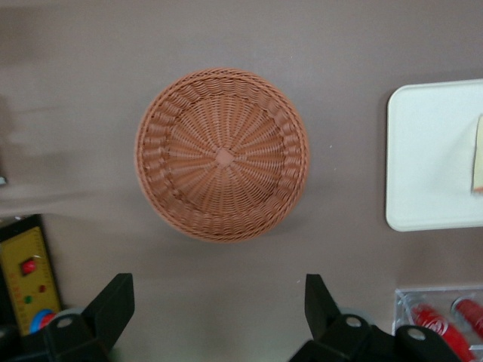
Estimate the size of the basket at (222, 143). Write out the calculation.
Physical span ≈ 29.1 cm
Opposite edges: (135, 155), (308, 155)
Span in the image = 308 − 135 = 173 px
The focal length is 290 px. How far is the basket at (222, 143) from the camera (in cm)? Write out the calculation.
Distance = focal length × physical span / span in the image = 290 × 29.1 / 173 = 48.8 cm
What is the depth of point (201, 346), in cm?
62.7
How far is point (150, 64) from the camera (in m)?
0.517
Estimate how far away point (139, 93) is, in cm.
52.7
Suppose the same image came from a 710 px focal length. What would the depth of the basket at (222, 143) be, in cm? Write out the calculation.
Distance = focal length × physical span / span in the image = 710 × 29.1 / 173 = 119.4 cm
